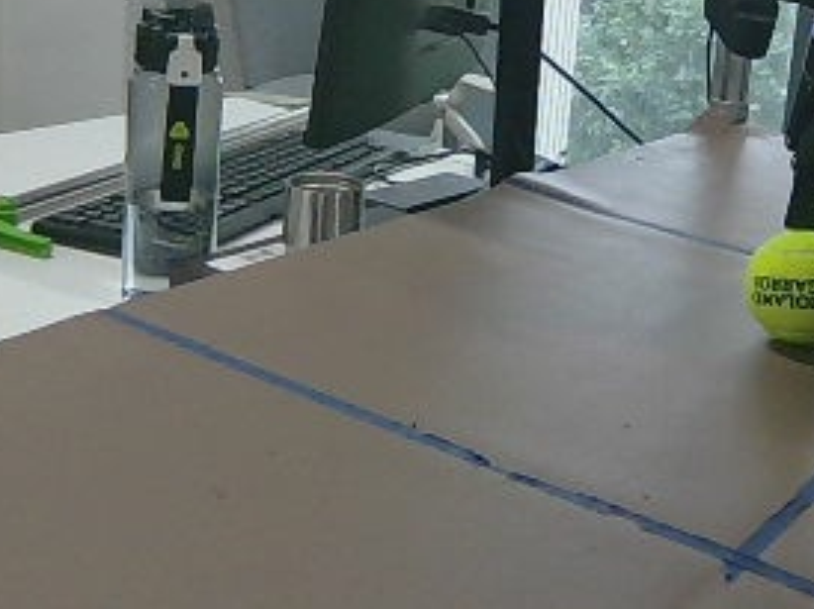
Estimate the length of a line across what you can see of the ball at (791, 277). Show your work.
Physical size ≈ 6.4 cm
Opposite edges: (779, 237), (812, 342)
Size in pixels = √((812 − 779)² + (342 − 237)²) = 110 px
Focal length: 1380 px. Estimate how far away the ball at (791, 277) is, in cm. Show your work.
Depth = focal length × physical size / size in pixels = 1380 × 6.4 / 110 = 80.3 cm
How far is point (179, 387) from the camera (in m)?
0.685
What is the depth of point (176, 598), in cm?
50.9
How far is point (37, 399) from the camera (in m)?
0.659
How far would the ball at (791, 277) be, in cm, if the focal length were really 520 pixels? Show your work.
Depth = focal length × physical size / size in pixels = 520 × 6.4 / 110 = 30.3 cm
